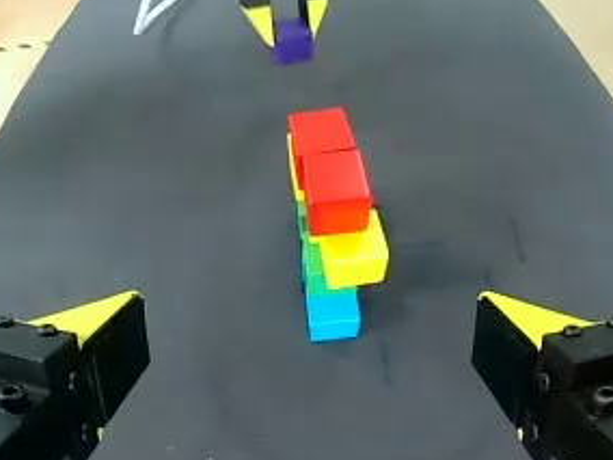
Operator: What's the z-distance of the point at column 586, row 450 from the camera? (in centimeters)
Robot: Approx. 5.7 cm.
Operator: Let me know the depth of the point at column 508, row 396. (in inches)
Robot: Approx. 3.5 in.
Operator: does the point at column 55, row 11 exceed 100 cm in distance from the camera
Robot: Yep.
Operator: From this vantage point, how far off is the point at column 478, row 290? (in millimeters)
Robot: Approx. 305 mm.
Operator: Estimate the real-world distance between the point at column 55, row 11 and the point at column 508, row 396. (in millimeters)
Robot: Approx. 2693 mm.
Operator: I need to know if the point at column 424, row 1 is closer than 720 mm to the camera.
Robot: Yep.
